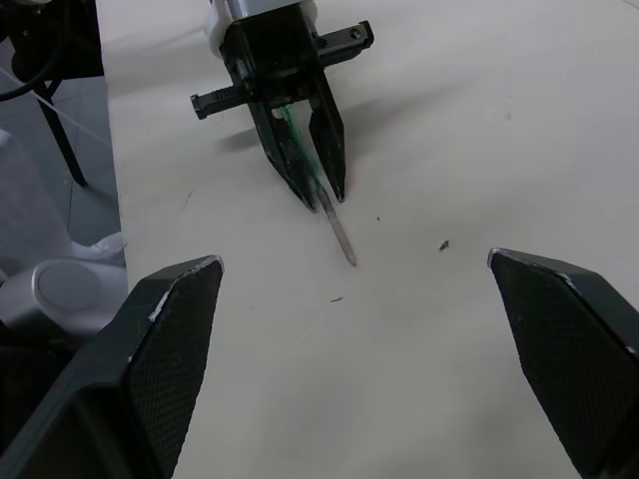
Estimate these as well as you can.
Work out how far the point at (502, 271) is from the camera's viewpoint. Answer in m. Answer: Close to 0.097 m.
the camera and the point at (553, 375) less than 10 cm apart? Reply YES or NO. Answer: YES.
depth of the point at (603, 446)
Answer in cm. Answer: Somewhere near 6.4 cm.
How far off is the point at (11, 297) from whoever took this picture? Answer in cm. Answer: 34.3 cm.
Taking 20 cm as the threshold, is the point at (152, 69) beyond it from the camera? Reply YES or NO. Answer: YES.
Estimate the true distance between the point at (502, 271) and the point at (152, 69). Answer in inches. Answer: ~13.4 in
